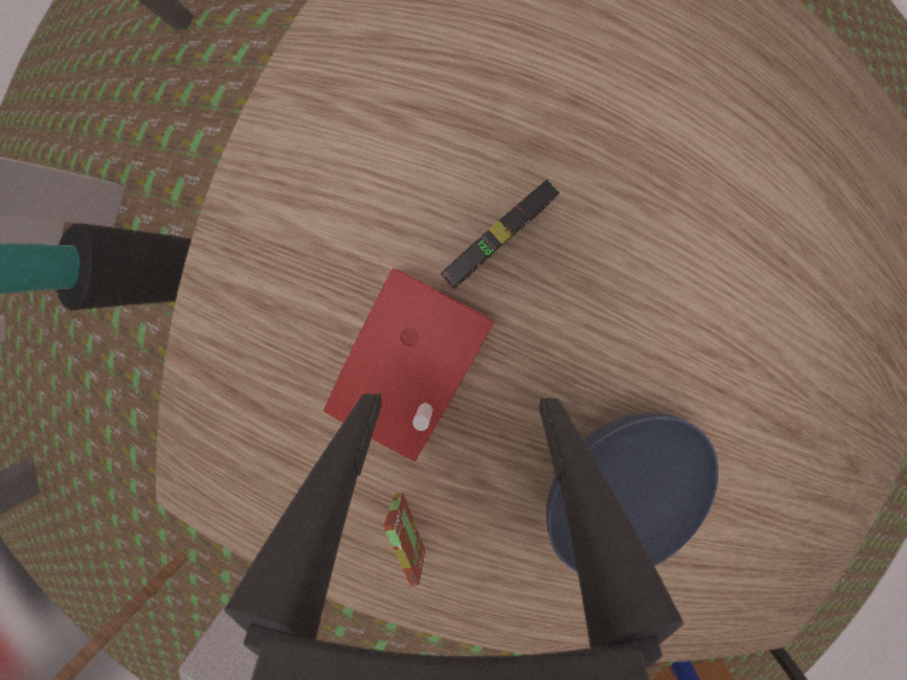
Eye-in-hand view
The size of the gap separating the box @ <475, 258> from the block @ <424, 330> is 6 millimeters.
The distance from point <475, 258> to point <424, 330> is 49 millimeters.
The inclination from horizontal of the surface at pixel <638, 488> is 0°.
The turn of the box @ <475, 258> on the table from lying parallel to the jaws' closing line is 44°.
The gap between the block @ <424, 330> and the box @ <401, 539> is 46 millimeters.
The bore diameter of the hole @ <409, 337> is 10 millimeters.
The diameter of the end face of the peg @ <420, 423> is 8 millimeters.
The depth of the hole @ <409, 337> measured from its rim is 4 millimeters.
